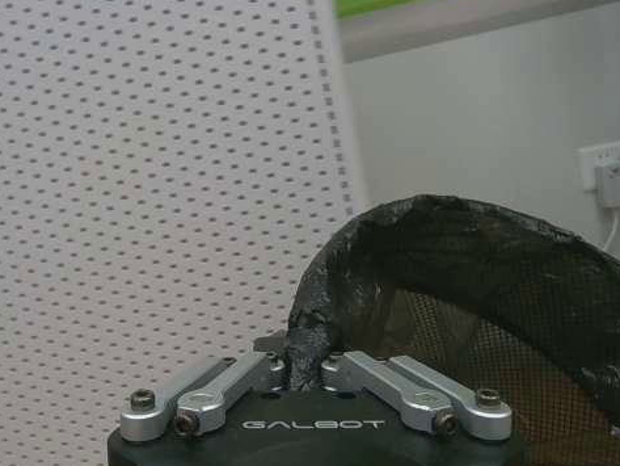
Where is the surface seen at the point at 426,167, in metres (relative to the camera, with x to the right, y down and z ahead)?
(0.231, -0.131, 1.053)

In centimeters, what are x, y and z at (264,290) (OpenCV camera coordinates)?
(-4.9, 6.1, 53.9)

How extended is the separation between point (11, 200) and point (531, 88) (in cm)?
93.2

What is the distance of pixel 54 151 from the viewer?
512 mm

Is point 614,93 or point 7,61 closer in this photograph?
point 7,61

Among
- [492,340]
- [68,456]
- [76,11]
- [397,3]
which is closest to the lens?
[492,340]

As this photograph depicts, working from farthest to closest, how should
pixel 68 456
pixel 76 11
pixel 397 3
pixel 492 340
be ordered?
pixel 397 3, pixel 68 456, pixel 76 11, pixel 492 340

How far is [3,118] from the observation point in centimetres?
50.6

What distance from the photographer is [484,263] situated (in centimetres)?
28.9

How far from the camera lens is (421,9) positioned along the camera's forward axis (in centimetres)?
100.1

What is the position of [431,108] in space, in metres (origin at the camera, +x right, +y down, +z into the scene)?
(0.238, -0.245, 1.033)

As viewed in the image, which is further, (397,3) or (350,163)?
(397,3)

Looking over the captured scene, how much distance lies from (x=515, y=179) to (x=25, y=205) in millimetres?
891

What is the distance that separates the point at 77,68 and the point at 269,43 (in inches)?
7.67

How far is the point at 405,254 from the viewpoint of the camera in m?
0.276

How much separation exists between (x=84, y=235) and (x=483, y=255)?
0.408 metres

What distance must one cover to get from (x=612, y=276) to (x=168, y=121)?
0.400 metres

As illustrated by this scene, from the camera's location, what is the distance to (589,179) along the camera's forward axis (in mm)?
1049

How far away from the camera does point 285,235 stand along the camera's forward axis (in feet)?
1.742

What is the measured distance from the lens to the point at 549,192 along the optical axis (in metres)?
1.062

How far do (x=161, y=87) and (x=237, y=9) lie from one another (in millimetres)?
106

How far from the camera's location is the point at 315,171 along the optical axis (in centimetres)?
52.1

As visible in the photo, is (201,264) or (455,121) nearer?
(201,264)
